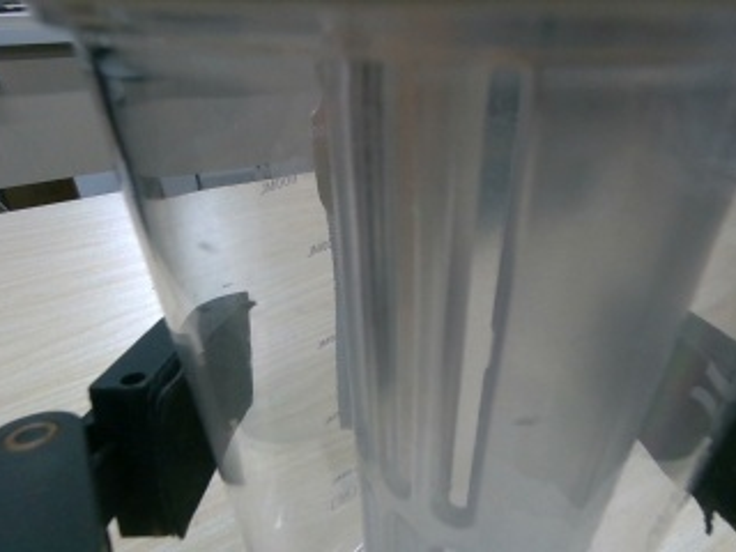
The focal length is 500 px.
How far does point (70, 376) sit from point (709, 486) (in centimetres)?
31.8

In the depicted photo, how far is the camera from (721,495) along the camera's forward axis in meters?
0.07

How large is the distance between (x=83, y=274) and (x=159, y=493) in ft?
1.24

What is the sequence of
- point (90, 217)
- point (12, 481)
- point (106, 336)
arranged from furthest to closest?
point (90, 217)
point (106, 336)
point (12, 481)

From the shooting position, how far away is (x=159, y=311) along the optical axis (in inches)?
13.78

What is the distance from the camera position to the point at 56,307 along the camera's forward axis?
1.178ft

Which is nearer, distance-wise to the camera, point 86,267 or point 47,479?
point 47,479

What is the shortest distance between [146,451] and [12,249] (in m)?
0.46

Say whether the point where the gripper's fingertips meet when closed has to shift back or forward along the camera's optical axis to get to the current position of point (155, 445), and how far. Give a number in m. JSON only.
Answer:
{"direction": "back", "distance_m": 0.044}

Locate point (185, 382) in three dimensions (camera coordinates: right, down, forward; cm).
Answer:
(-2.7, 1.6, 7.6)

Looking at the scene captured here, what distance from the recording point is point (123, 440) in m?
0.07

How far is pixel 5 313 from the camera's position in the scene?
352 mm

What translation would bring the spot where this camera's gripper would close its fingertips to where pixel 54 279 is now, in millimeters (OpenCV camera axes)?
(-255, -5, 279)

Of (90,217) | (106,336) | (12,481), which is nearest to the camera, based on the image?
(12,481)

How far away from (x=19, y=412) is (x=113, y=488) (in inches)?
10.08

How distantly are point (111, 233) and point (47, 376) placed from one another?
19.3 centimetres

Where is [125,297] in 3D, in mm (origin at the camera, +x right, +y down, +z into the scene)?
(-175, 16, 368)

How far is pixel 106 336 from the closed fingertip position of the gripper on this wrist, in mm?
285

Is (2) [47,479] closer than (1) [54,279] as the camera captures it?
Yes

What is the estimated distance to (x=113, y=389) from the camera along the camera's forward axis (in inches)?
2.62

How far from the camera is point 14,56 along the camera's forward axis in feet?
4.62

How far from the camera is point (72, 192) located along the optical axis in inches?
70.87

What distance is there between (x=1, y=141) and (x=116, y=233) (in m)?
1.42

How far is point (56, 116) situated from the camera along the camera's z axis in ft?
4.88

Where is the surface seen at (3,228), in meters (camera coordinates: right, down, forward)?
(-0.334, -0.043, 0.471)
